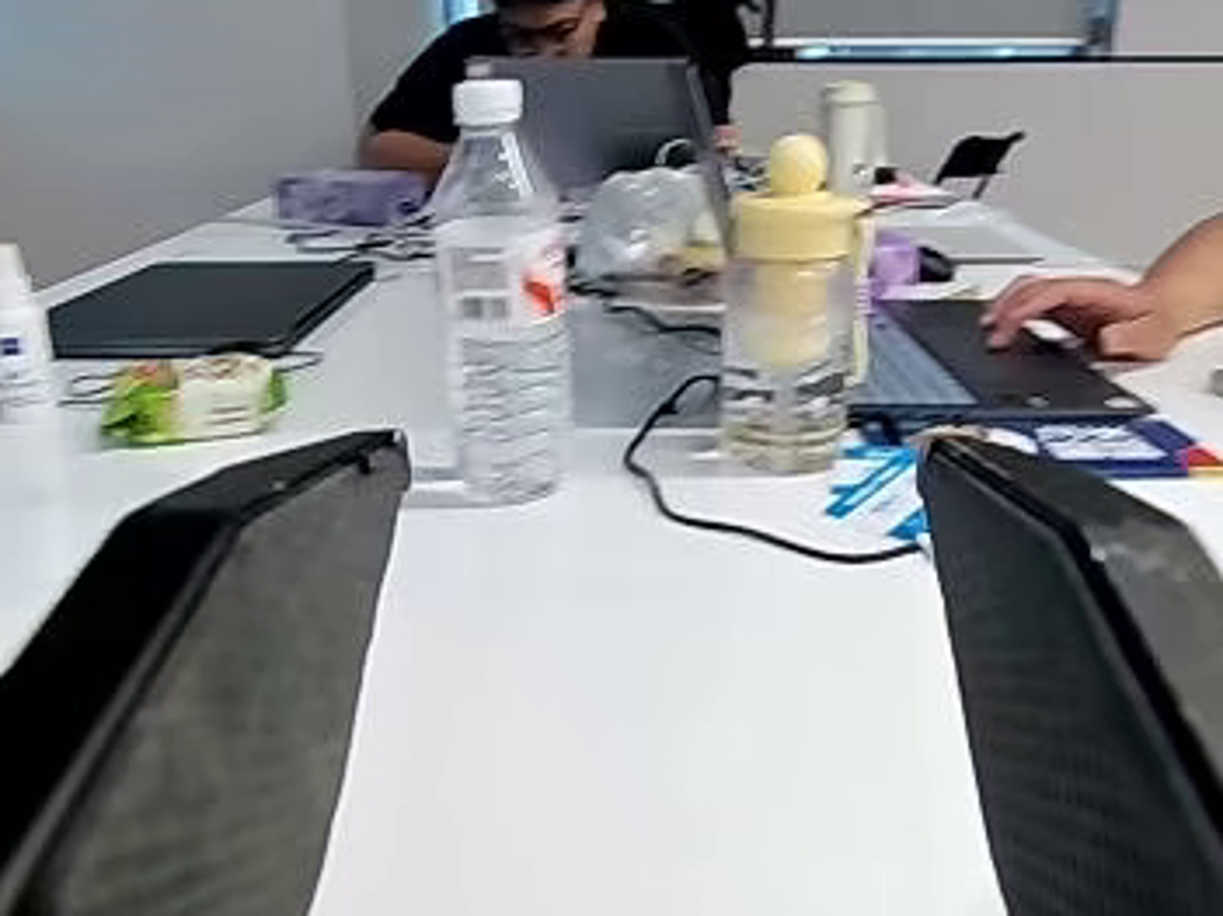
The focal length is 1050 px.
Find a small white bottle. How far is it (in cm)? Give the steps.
Location: (15, 325)
Endpoints: (20, 252), (20, 419)
Apparent span = 419 − 252 = 167 px
Real span ≈ 11.3 cm
Depth = focal length × real span / apparent span = 1050 × 11.3 / 167 = 71.0 cm
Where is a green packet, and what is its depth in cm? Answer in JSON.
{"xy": [172, 402], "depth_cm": 68.0}
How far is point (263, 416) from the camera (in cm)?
70.2
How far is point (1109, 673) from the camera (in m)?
0.063
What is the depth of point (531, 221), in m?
0.558
